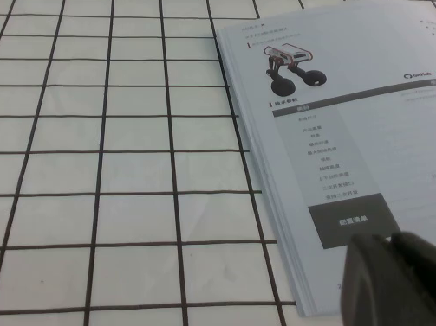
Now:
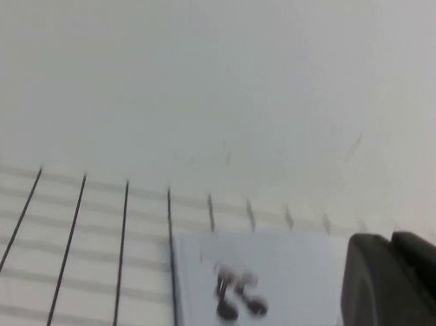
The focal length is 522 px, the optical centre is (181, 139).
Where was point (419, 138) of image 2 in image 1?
out of view
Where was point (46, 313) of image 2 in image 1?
[99, 116]
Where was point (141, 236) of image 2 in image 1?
[182, 37]
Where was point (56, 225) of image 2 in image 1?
[92, 39]
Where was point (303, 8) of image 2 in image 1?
out of view
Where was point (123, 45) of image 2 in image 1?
out of view
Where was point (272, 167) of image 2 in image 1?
out of view
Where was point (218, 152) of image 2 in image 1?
out of view
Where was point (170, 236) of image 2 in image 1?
[213, 33]
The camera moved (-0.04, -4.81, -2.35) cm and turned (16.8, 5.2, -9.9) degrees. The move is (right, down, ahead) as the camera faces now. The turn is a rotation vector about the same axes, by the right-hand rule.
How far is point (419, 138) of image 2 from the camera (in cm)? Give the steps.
Same point in image 1: out of view, so can't triangulate
Depth ~ 64.3 cm
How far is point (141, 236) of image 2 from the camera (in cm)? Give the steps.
Same point in image 1: (182, 37)
Lens distortion: small
With the camera's turn undone = (182, 37) rotated by (-16.8, -5.2, 9.9) degrees = (139, 188)
Parallax in y = 188 - 236 = -48 px
Pixels from centre = 188 - 139 = 49 px
Depth = (focal length * move down - pixels from centre * move ahead) / parallax = (522 * (-4.81) - 49 * (-2.35)) / (-48) = (-2510.82 - (-115.15)) / (-48) = -2395.67 / (-48) = 49.9 cm
